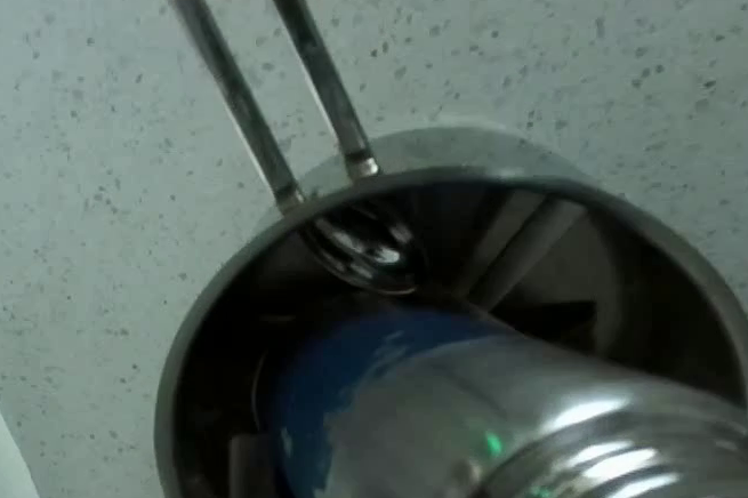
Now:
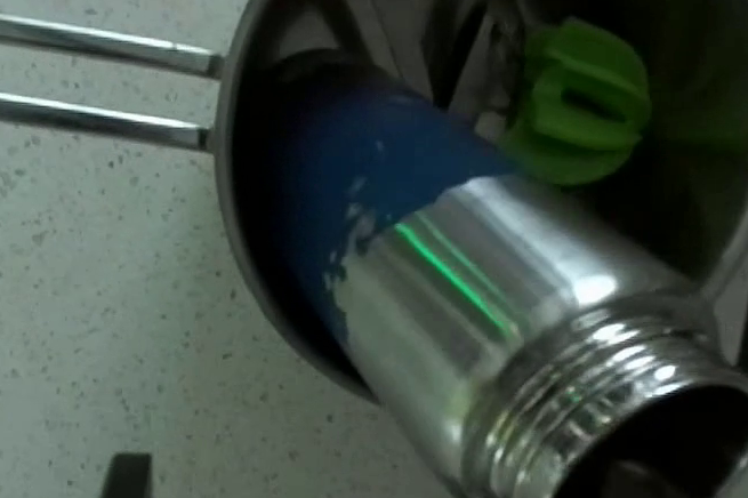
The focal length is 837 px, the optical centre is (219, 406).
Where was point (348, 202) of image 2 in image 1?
moved
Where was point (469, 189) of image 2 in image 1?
moved
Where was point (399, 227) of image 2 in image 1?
moved
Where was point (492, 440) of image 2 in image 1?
moved
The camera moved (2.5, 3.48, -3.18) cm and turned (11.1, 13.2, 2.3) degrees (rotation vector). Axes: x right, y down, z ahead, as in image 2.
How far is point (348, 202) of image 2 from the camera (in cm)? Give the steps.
Match in image 1: it moved, so can't triangulate
Depth ≈ 23.3 cm
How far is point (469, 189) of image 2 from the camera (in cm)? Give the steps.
Match in image 1: it moved, so can't triangulate
Depth ≈ 21.4 cm
